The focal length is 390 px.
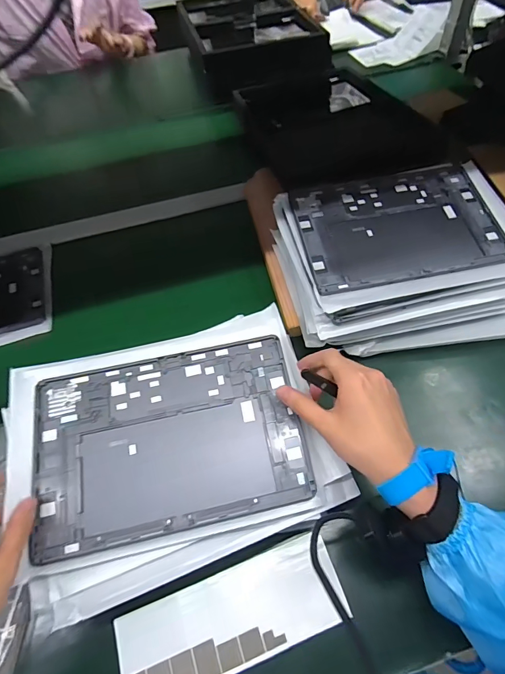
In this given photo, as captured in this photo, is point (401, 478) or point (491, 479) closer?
point (401, 478)

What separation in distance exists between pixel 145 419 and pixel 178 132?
789mm

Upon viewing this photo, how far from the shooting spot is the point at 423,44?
3.170ft

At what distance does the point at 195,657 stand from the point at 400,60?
1.238 metres

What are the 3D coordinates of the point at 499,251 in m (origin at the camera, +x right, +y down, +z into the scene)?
(0.310, -0.108, 0.474)

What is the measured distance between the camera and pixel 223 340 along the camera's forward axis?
1.443 ft

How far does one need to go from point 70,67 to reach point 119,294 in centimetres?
75.7

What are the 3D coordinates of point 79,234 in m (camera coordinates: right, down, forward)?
(-0.312, -0.189, 0.726)

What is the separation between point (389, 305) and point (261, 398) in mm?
198

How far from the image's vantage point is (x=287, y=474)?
0.380m

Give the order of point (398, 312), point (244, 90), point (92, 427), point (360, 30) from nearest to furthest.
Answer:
point (92, 427), point (398, 312), point (244, 90), point (360, 30)

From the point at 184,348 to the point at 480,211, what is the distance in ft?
1.394

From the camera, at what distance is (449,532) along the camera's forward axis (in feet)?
1.033

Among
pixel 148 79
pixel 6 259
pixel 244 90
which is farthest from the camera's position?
pixel 148 79

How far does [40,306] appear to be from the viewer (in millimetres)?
625

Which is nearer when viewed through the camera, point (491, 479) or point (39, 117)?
point (491, 479)

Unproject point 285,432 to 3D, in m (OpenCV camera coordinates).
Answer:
(0.034, 0.095, 0.395)

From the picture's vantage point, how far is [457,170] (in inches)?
21.16

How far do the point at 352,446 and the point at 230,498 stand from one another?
0.409 ft

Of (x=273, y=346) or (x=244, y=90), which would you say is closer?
(x=273, y=346)

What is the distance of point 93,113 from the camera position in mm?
1155

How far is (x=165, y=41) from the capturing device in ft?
3.970

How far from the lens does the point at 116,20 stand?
1105 mm
